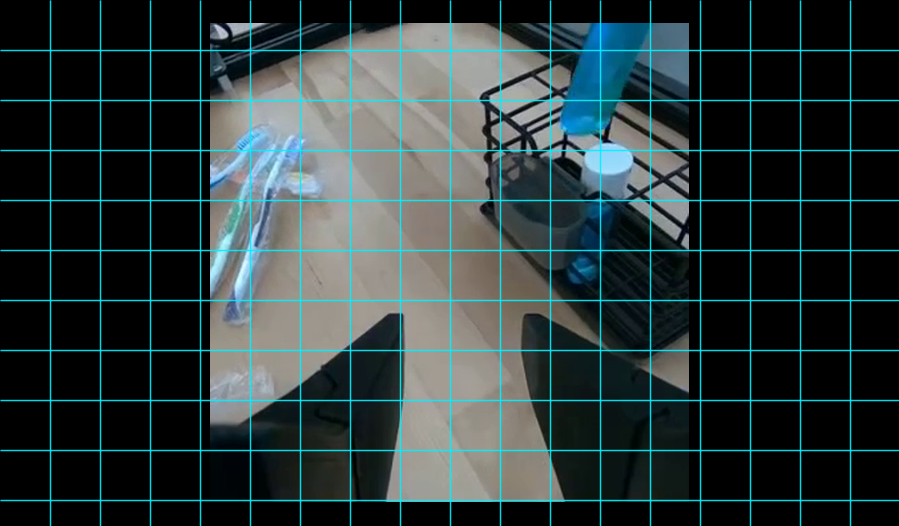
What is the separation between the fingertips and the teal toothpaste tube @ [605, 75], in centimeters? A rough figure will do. 14cm
